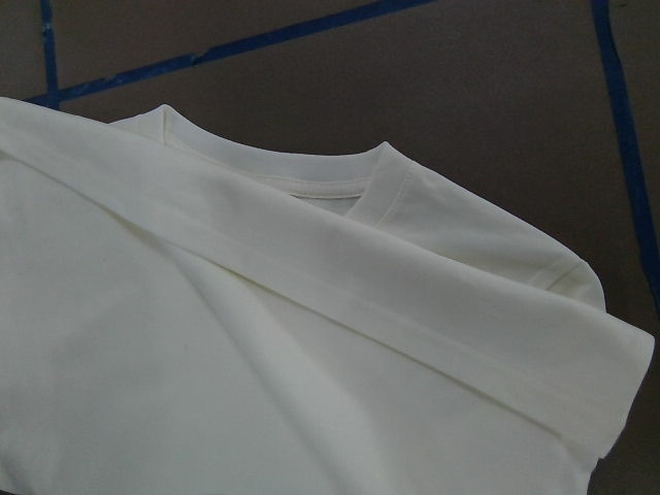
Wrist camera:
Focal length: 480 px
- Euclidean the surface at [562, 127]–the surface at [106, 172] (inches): 12.0
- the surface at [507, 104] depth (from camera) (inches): 11.5
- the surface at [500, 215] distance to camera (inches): 11.2
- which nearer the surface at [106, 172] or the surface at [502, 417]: surface at [502, 417]
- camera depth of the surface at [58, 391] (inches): 13.6
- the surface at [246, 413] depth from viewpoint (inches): 11.9
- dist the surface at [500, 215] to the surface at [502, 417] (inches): 4.6
